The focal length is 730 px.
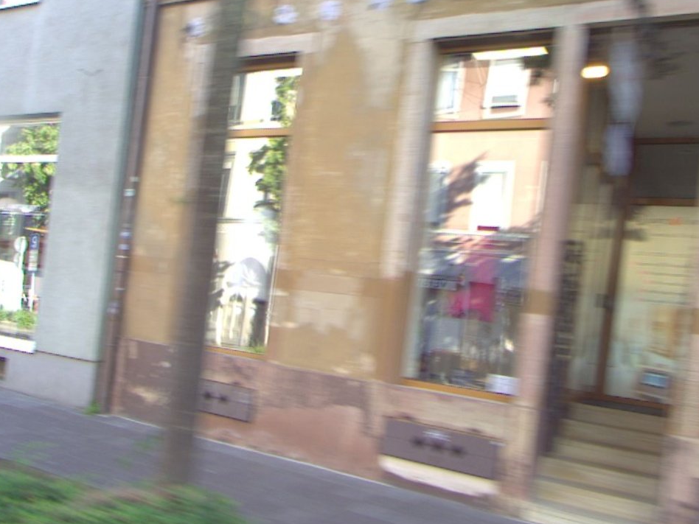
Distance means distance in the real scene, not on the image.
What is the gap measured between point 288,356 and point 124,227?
98.7 inches

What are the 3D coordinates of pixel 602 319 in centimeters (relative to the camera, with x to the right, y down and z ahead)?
(294, 65, 861)

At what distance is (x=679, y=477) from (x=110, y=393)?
5.65m

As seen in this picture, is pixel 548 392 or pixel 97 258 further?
pixel 97 258

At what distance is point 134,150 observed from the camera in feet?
26.5

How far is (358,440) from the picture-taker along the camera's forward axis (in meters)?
6.40

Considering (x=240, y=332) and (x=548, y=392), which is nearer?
(x=548, y=392)

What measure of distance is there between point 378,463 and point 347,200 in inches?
91.5

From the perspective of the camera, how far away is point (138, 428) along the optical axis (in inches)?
291

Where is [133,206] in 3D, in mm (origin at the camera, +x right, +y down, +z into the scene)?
(-2387, -584, 8012)

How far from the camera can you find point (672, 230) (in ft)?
27.6

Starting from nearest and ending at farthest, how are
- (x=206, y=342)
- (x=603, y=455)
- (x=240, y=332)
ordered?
(x=206, y=342)
(x=603, y=455)
(x=240, y=332)

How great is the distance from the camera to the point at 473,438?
19.2ft

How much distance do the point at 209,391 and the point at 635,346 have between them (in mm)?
6270

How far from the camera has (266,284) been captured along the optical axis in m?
7.72

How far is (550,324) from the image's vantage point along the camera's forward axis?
5831mm

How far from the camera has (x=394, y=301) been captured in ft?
21.0

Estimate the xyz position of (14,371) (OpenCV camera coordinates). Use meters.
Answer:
(-4.08, 1.28, 8.59)

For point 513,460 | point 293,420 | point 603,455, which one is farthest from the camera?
point 293,420

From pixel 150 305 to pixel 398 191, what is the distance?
3101 mm

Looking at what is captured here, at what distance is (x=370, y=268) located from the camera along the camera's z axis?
6601 millimetres

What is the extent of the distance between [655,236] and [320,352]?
4.27 metres

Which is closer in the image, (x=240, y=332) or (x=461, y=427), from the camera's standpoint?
(x=461, y=427)
